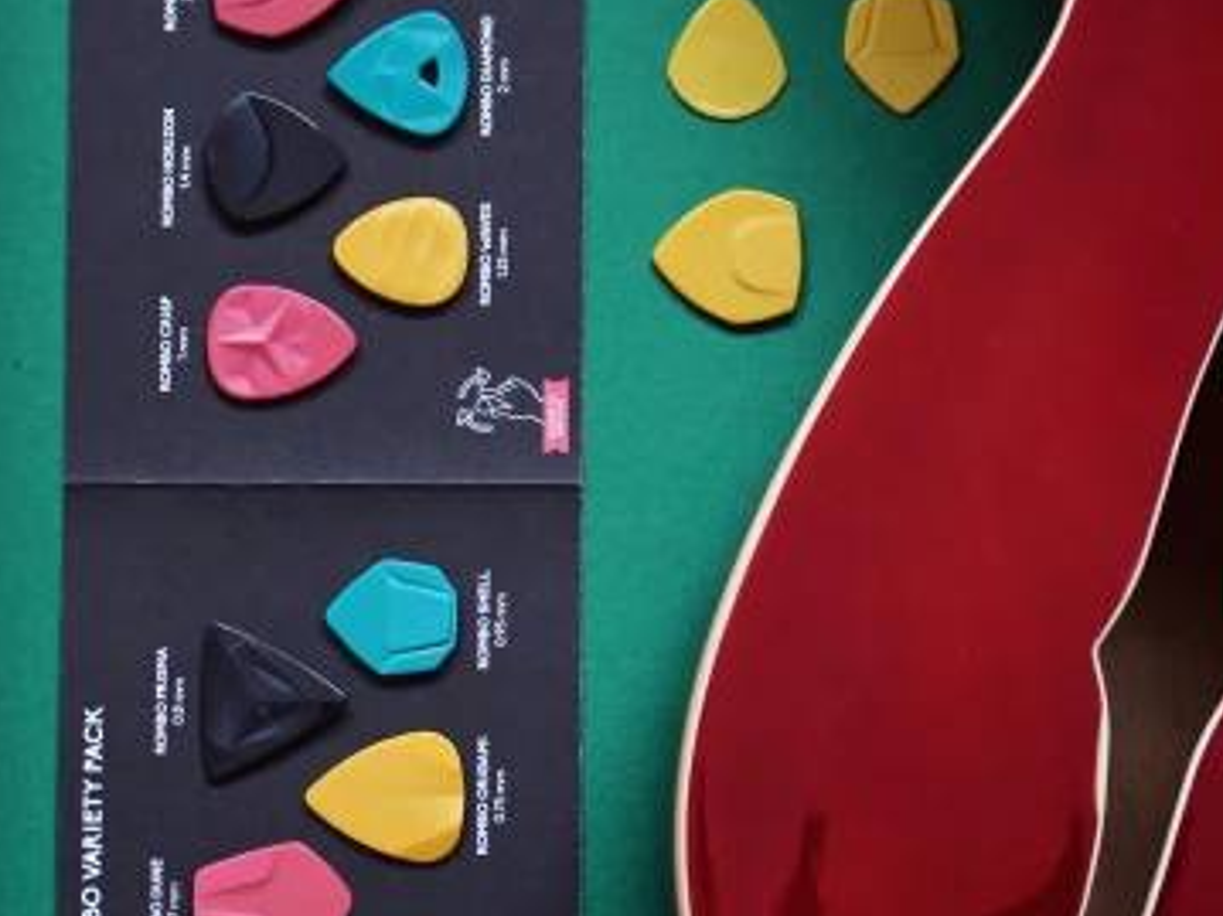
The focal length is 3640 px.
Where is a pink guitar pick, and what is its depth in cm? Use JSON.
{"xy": [270, 904], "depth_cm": 73.6}
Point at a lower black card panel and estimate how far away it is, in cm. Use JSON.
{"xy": [189, 822], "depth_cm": 74.0}
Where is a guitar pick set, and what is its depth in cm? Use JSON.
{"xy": [318, 502], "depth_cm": 74.3}
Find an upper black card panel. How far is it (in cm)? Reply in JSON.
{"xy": [195, 66], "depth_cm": 75.1}
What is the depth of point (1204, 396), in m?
0.69
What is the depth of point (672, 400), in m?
0.75
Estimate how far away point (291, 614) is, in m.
0.74
